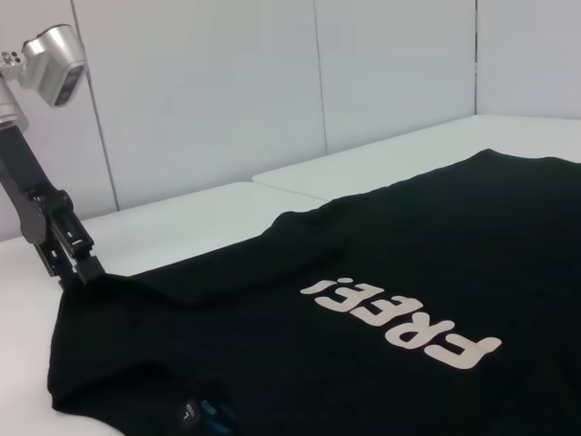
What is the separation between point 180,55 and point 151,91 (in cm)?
7.0

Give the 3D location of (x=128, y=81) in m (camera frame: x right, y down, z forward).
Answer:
(-0.223, -0.189, 0.816)

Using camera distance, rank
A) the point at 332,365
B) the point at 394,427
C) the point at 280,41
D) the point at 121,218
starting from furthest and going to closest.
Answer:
1. the point at 280,41
2. the point at 121,218
3. the point at 332,365
4. the point at 394,427

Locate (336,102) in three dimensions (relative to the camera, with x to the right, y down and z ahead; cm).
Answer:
(8.3, -20.8, 104.3)

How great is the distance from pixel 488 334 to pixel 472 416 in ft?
0.300

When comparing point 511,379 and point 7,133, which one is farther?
point 7,133

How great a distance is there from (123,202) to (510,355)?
2.015 feet

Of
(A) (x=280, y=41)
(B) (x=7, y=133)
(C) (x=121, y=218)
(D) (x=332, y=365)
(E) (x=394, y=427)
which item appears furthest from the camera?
(A) (x=280, y=41)

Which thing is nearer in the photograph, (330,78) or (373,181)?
(373,181)

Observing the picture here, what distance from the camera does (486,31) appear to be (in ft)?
3.836

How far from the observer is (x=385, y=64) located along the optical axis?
1.084 metres

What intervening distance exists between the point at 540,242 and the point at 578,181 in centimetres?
21.5

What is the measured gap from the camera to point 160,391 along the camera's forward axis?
1.230 ft

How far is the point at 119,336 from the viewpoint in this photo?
1.481 feet

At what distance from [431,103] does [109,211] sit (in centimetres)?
67.8

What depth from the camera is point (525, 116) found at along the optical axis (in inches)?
45.77

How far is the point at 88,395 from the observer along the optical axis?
383 millimetres

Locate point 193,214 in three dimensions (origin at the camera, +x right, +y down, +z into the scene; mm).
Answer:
(-130, -5, 779)

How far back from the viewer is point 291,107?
99.1 cm

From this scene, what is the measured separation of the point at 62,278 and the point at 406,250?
1.064 feet

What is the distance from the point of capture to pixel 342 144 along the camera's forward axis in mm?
1075

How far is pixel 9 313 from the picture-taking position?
53.4 centimetres

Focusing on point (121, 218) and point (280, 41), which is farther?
point (280, 41)
